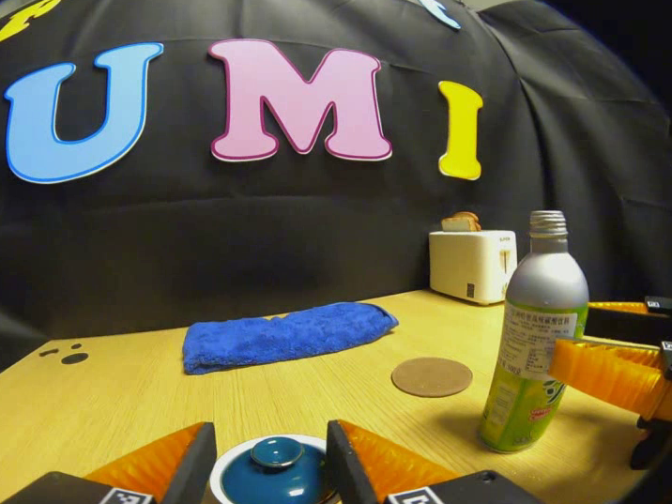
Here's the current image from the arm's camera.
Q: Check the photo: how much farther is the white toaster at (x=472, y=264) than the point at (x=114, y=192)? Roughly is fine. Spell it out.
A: Sixteen centimetres.
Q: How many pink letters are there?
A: Just one.
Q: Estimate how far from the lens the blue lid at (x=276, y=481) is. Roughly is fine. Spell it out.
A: Nine centimetres.
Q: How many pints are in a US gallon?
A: There are eight pints in a US gallon.
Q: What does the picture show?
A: A gripper's view of a wooden table with a blue towel, a bottle, a round coaster, a toaster and a teal lid, in front of a black cloth with colourful letters.
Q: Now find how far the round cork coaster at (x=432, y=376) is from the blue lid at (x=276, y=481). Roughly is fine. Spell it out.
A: Twenty-three centimetres.
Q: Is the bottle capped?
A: No, the bottle is standing open with no cap on it.
